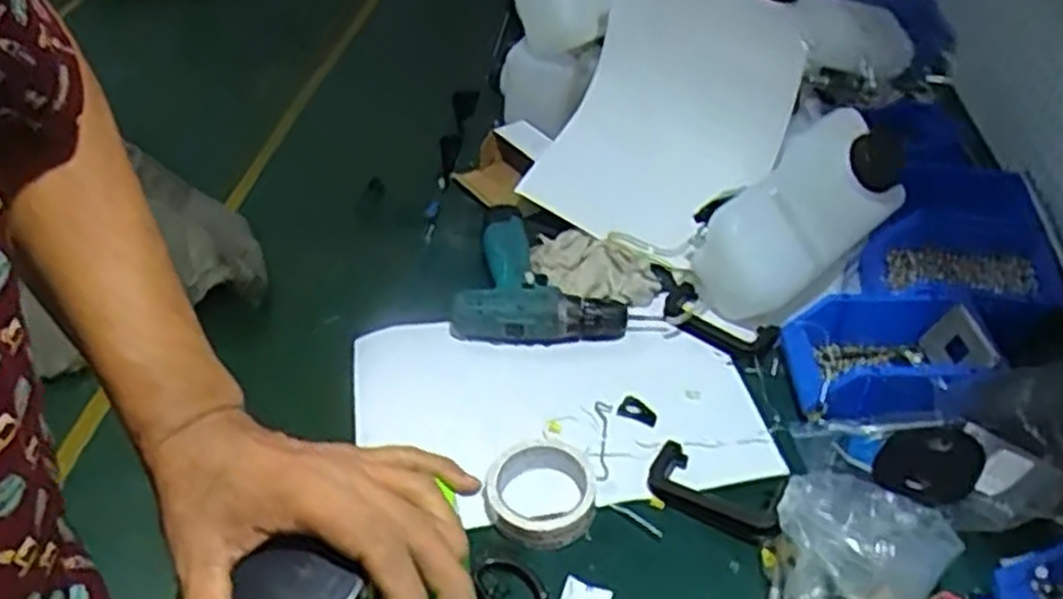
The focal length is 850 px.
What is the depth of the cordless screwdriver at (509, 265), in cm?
96.2
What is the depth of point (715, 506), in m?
0.745
